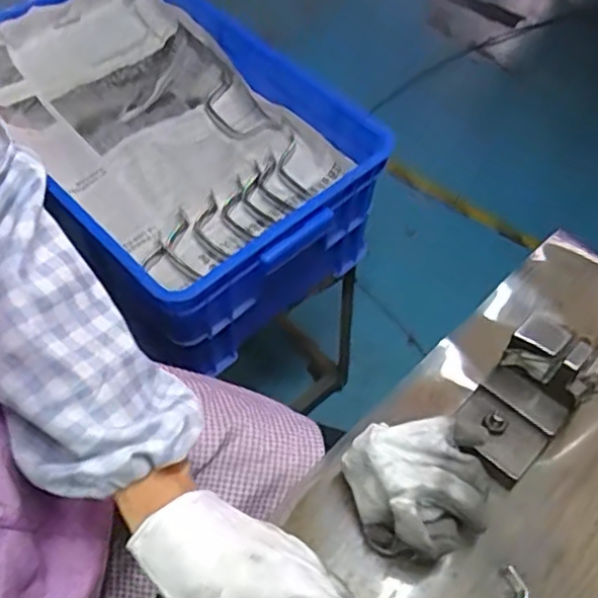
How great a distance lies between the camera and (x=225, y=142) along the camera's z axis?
0.925 meters

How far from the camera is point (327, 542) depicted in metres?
0.444

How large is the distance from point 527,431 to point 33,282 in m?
0.340

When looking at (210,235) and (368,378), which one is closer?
(210,235)

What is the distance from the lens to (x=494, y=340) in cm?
51.9

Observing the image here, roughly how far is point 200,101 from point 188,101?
20 mm

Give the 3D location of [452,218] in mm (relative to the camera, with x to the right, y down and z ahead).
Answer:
(371, -194, 1643)

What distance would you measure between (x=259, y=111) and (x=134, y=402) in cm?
62.0

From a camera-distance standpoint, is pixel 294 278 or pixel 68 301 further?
pixel 294 278

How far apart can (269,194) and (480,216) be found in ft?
3.211

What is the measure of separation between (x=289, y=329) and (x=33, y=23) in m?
0.723

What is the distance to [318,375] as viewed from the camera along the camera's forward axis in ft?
4.638

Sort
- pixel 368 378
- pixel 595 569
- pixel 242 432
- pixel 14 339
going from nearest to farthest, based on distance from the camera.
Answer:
pixel 14 339 < pixel 595 569 < pixel 242 432 < pixel 368 378

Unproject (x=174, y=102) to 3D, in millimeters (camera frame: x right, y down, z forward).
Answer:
(-172, -270, 954)

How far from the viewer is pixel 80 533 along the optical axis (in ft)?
1.465

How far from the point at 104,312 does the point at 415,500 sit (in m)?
0.227

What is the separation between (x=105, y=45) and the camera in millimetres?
983

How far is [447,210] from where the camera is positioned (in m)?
1.665

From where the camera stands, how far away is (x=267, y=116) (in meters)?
0.933

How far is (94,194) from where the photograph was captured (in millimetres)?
879

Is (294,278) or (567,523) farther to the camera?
(294,278)

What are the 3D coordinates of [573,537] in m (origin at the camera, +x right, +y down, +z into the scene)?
(0.189, 0.165, 0.454)

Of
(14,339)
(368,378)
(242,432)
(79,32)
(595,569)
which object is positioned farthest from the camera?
(368,378)
